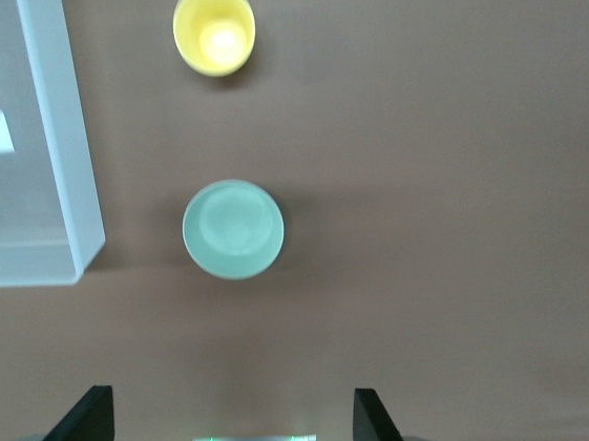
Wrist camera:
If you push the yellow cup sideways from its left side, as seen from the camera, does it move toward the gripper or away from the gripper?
toward the gripper
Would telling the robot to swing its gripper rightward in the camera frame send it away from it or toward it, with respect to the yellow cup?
away from it
